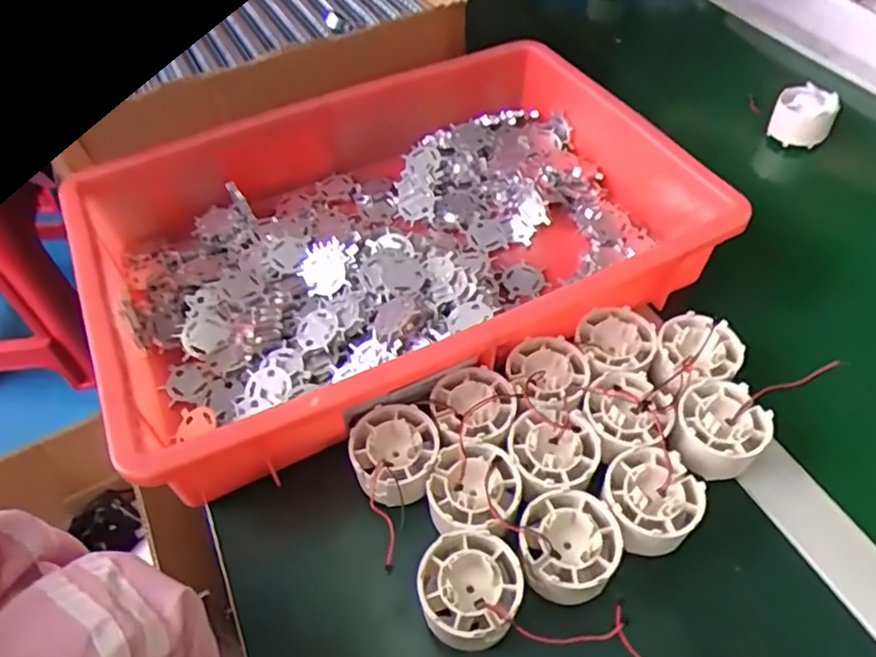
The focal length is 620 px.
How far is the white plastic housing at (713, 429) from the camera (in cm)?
37.9
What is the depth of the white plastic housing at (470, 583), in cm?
32.4
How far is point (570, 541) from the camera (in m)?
0.322
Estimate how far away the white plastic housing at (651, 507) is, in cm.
35.7
